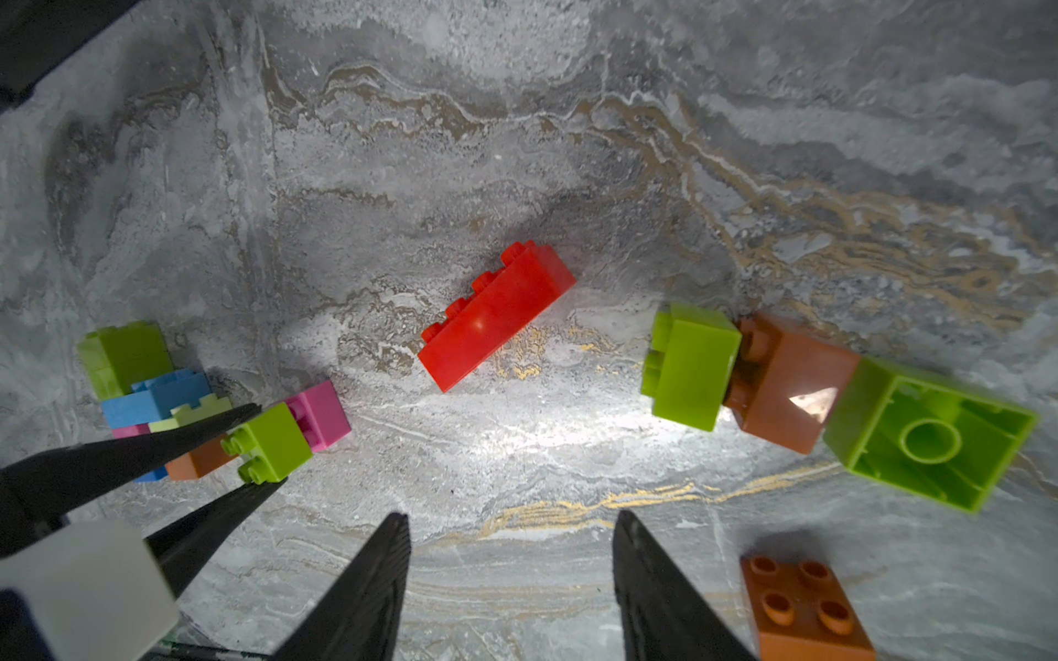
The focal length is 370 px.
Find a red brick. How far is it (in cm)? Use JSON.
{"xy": [495, 314], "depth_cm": 13.6}
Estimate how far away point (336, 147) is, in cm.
18.2
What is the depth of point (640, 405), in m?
0.157
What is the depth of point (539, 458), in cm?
17.9
